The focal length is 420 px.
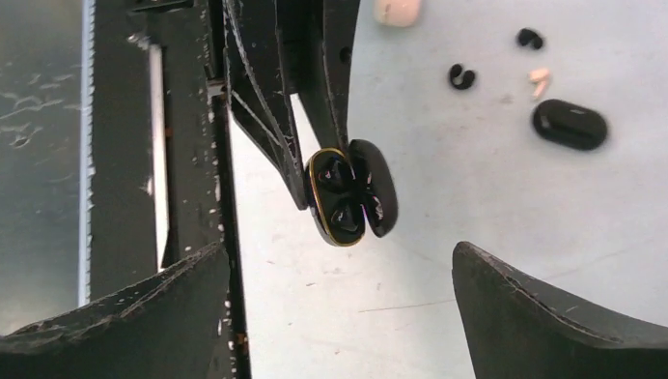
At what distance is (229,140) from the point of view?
39.8 cm

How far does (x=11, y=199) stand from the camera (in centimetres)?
38.5

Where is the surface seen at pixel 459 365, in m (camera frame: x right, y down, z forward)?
(0.101, 0.141, 0.326)

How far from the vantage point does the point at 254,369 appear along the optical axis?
33.3 cm

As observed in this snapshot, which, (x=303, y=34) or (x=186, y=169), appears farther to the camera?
(x=186, y=169)

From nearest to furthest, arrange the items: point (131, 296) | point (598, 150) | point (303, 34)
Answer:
1. point (131, 296)
2. point (303, 34)
3. point (598, 150)

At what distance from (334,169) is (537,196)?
235 mm

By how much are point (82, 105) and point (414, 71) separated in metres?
0.33

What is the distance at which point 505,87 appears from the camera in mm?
400

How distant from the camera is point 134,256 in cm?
36.2

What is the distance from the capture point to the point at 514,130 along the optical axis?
15.22 inches

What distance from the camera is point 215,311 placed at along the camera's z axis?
0.14 meters

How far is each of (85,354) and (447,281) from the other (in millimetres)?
315

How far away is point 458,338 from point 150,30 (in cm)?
42.3

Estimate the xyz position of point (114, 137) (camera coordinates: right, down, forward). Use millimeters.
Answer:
(-209, -49, 399)

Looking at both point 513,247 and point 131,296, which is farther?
point 513,247

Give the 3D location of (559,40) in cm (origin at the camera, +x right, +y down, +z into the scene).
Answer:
(22.6, -15.0, 41.4)

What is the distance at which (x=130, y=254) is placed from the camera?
363 millimetres

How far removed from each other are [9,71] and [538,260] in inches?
21.42

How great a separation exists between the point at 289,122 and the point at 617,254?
30.9cm

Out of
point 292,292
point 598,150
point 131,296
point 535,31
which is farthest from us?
point 535,31

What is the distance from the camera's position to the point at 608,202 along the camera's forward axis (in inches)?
14.22
